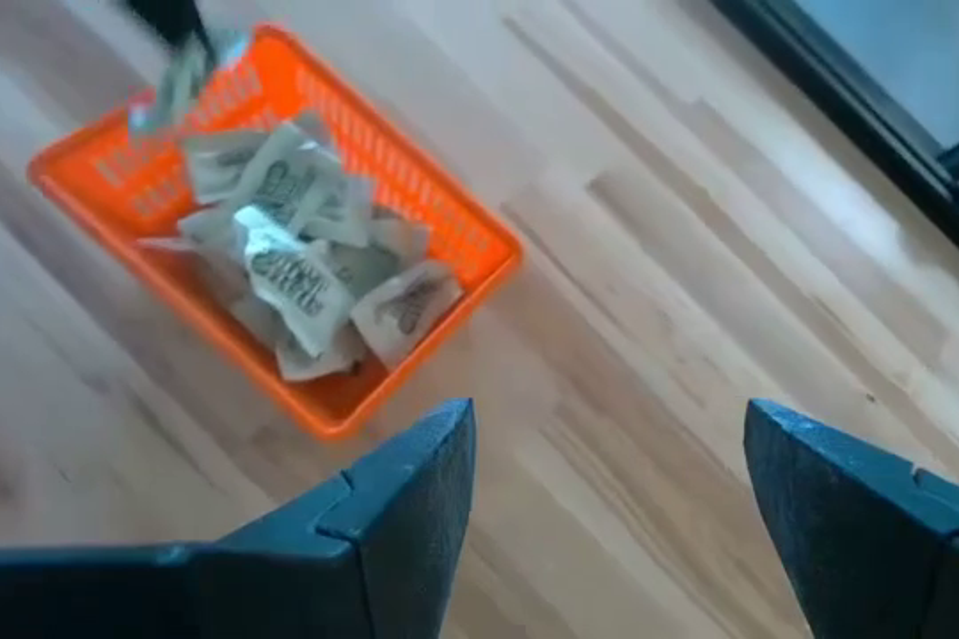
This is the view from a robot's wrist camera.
The distance from the fingertips to the packet at x=402, y=307 is 17.6 centimetres.
The distance from the fingertips to the orange bin at x=110, y=174 is 24.0 centimetres.
